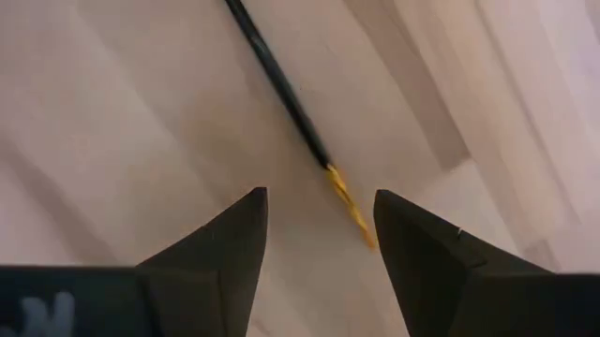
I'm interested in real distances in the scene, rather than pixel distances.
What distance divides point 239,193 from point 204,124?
27 mm

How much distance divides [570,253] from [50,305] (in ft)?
0.57

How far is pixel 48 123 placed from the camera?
0.335 ft

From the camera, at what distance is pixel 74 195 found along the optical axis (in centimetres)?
10.7

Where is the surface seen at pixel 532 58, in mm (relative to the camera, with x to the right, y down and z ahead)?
(89, -43, 114)

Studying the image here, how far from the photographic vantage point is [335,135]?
0.11m

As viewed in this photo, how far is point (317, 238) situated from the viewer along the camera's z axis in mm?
117

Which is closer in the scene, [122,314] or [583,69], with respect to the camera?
[122,314]

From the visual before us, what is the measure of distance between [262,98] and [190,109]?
2.5cm

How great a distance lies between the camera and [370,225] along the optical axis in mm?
118

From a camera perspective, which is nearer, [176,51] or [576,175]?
[176,51]

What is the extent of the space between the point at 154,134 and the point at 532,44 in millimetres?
143

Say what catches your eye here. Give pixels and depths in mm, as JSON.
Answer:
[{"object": "dark-handled brush", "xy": [282, 85], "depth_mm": 105}]

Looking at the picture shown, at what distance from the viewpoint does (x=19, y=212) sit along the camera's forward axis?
10.6 cm

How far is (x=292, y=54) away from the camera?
10.5 cm

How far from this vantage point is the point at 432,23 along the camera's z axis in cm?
10.7

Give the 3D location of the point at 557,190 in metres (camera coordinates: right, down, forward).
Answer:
(0.106, 0.008, 0.123)
